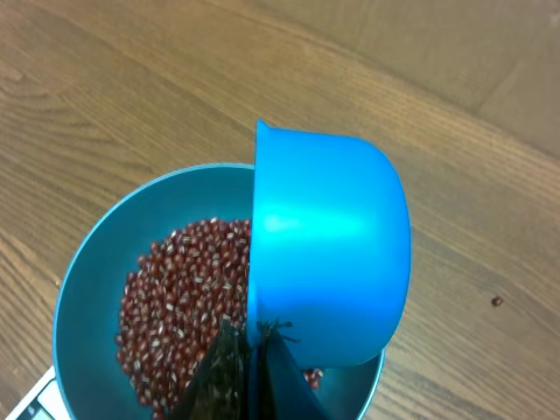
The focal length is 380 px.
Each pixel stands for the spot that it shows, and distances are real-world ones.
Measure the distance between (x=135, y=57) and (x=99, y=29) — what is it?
6.4 cm

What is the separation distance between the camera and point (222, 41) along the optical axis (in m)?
0.422

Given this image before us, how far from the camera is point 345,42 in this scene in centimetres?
43.1

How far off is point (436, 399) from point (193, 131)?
11.89 inches

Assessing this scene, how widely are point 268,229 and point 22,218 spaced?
30.1 centimetres

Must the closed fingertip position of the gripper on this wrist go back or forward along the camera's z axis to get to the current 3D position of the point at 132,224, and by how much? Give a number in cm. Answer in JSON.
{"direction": "forward", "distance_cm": 13.0}

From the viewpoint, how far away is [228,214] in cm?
25.4

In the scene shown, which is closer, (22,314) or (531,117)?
(22,314)

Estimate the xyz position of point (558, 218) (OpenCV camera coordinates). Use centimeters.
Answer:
(25.2, 0.8, 35.6)

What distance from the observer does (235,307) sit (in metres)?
0.235

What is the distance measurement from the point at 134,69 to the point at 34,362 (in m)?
0.291

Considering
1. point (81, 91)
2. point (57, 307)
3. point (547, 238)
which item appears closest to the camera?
point (57, 307)

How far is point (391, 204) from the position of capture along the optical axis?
0.104 m

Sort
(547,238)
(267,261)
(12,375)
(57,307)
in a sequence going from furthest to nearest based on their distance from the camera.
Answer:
(547,238) → (12,375) → (57,307) → (267,261)

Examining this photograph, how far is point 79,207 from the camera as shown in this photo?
0.316 m

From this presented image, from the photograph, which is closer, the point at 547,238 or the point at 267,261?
the point at 267,261

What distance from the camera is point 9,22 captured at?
0.407 m

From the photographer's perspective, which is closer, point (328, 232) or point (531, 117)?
point (328, 232)

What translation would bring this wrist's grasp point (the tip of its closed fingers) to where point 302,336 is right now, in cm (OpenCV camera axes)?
(1.2, -0.1, 0.6)

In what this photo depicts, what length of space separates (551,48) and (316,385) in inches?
12.93

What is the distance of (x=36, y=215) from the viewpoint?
1.011 ft

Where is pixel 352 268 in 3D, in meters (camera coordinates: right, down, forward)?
(0.018, 0.015, 0.097)

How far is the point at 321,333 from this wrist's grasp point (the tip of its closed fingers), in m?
0.018

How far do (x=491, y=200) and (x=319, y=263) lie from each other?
321mm

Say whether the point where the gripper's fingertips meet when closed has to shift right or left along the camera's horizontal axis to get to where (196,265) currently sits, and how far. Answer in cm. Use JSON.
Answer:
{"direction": "left", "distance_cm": 4.9}

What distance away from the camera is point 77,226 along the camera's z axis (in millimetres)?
307

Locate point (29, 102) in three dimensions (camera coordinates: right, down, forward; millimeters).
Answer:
(-249, -108, 360)
